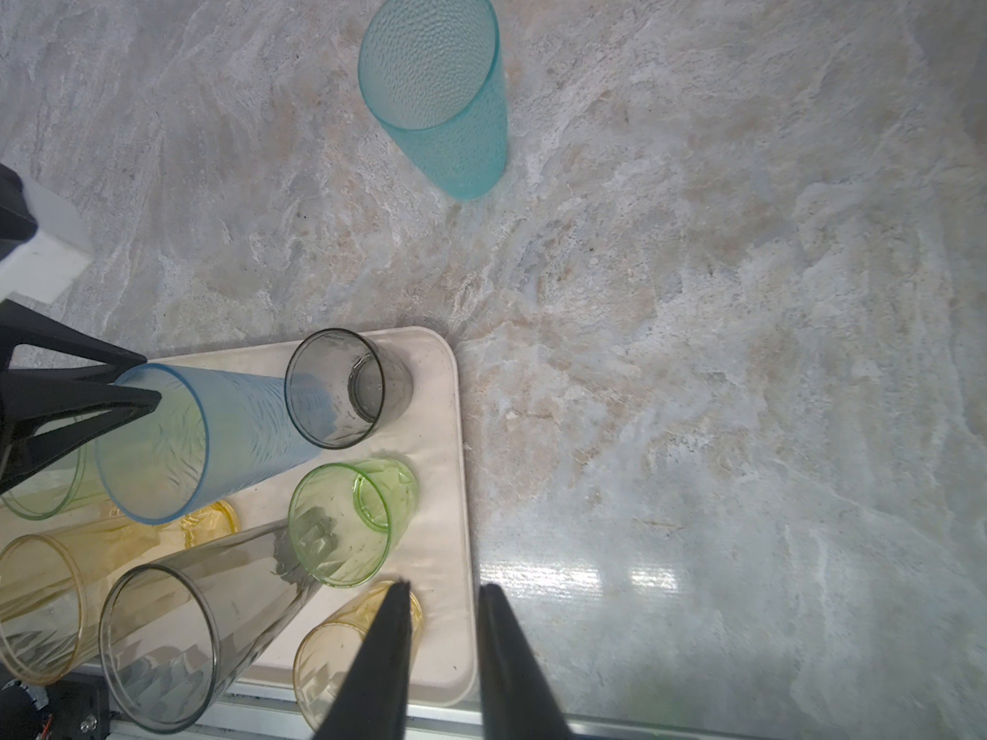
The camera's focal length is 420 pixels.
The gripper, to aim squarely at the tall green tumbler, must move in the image up.
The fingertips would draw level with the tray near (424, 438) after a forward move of 21.4 centimeters.
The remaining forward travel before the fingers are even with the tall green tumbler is 20.4 centimeters.
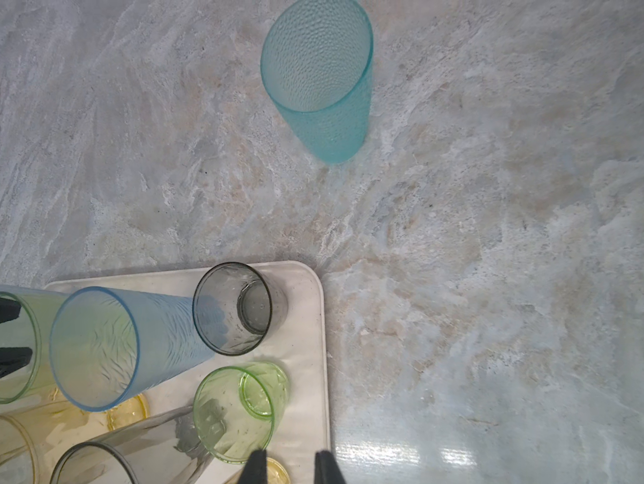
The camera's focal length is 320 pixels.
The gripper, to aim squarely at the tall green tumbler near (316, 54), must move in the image up.
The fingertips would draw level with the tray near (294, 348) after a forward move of 20.9 centimeters.
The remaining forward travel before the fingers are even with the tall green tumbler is 20.5 centimeters.
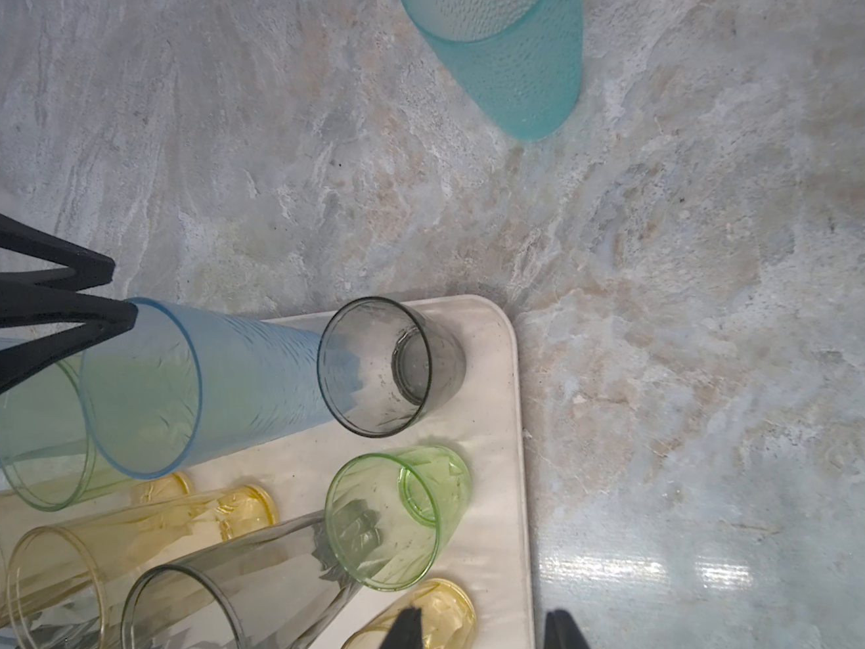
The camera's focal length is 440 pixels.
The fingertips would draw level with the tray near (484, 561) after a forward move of 16.7 centimeters.
